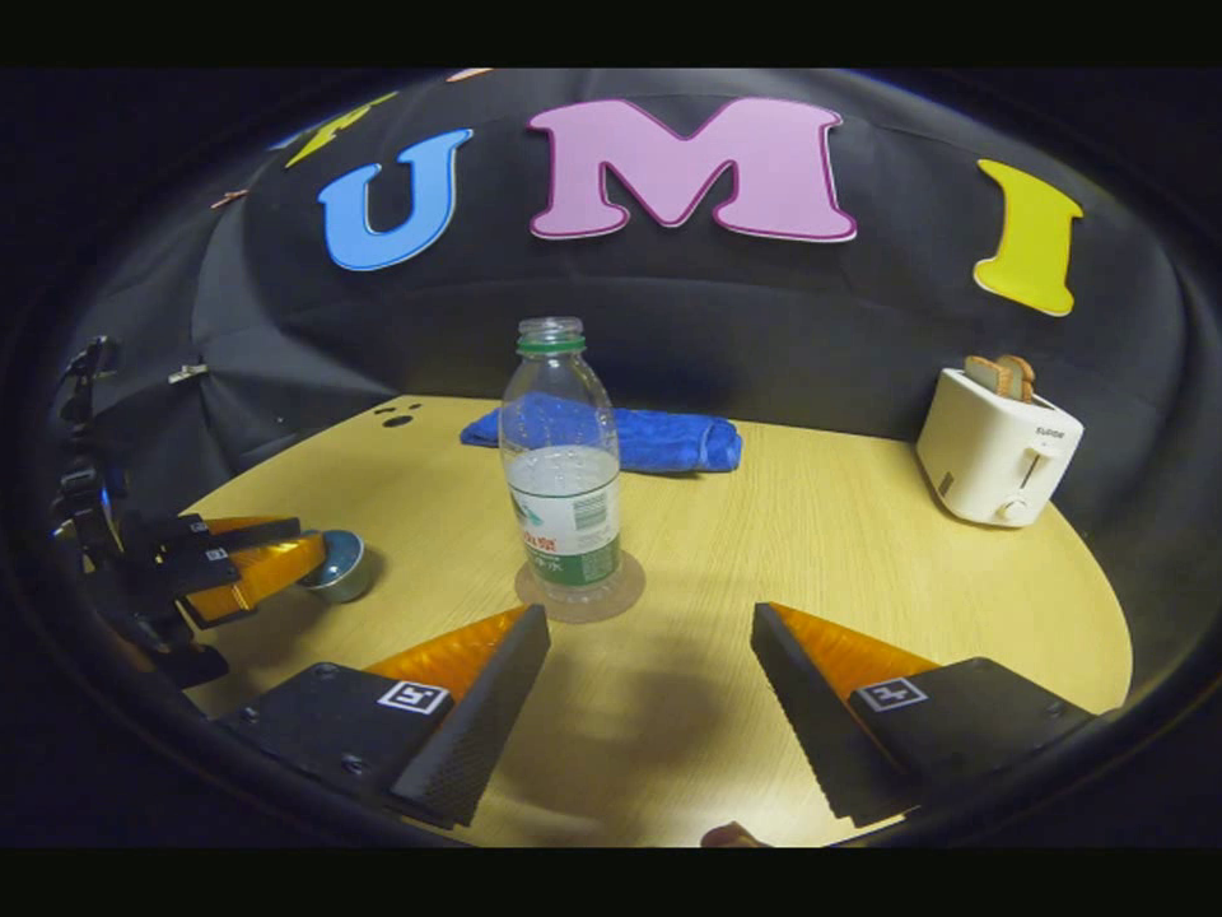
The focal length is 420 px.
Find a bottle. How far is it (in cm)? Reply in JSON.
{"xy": [559, 434], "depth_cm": 20.2}
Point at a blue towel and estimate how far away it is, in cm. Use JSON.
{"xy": [672, 443], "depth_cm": 44.9}
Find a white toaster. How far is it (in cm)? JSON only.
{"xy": [994, 456], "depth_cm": 31.2}
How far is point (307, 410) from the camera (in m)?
0.647
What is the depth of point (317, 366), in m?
0.610
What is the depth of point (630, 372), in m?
0.572
